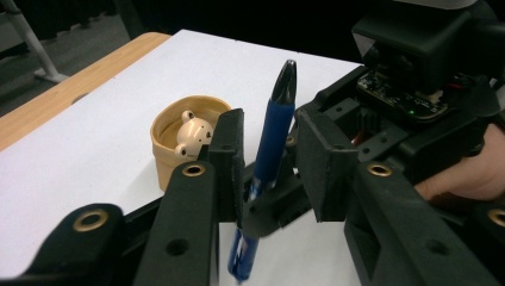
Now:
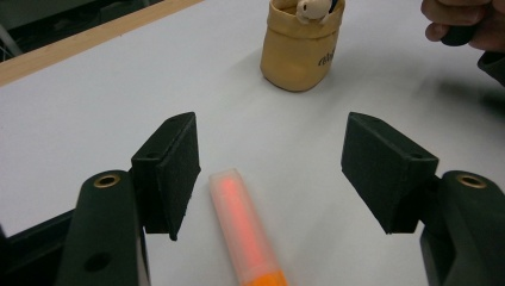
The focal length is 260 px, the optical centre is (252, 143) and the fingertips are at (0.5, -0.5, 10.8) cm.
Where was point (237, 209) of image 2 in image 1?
out of view
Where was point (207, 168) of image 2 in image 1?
out of view
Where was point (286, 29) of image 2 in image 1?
[172, 161]
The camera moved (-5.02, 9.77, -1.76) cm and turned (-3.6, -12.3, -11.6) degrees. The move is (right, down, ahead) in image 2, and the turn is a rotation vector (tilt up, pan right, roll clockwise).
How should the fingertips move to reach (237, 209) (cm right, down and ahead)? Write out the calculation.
In image 1: out of view, so can't triangulate
Estimated depth ≈ 17.8 cm
Right of the camera = (x - centre x) × depth / focal length = (237 - 252) × 17.8 / 260 = -1.0 cm
Down from the camera = (y - centre y) × depth / focal length = (209 - 143) × 17.8 / 260 = 4.5 cm
Offset = (right, down, depth) - fingertips = (-1.0, 4.5, 17.8) - (0.5, -0.5, 10.8) = (-1.5, 5.0, 7.0) cm
Between the fingers? no
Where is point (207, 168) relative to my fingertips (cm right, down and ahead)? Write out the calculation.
In image 1: out of view, so can't triangulate
Estimated depth ≈ 21.8 cm
Right of the camera = (x - centre x) × depth / focal length = (207 - 252) × 21.8 / 260 = -3.8 cm
Down from the camera = (y - centre y) × depth / focal length = (168 - 143) × 21.8 / 260 = 2.1 cm
Offset = (right, down, depth) - fingertips = (-3.8, 2.1, 21.8) - (0.5, -0.5, 10.8) = (-4.3, 2.6, 11.0) cm
Between the fingers? no
